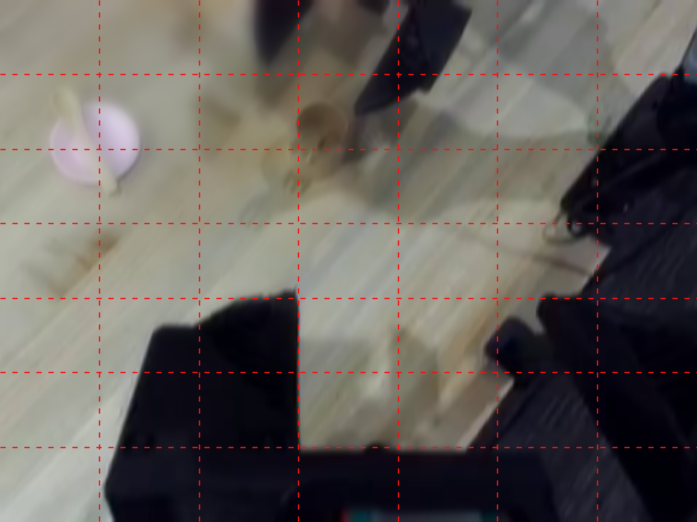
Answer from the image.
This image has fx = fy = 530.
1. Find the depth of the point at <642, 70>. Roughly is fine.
~61 centimeters
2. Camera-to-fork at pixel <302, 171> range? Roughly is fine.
~49 centimeters
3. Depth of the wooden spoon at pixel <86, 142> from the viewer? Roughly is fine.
~46 centimeters
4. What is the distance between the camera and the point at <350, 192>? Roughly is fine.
~51 centimeters
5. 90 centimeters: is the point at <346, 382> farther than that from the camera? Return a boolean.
false
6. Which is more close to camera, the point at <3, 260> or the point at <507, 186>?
the point at <3, 260>
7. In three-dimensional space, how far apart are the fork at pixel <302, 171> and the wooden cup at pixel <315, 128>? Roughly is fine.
~4 centimeters
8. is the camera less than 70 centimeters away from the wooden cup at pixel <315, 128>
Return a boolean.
true
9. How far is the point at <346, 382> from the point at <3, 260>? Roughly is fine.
~32 centimeters
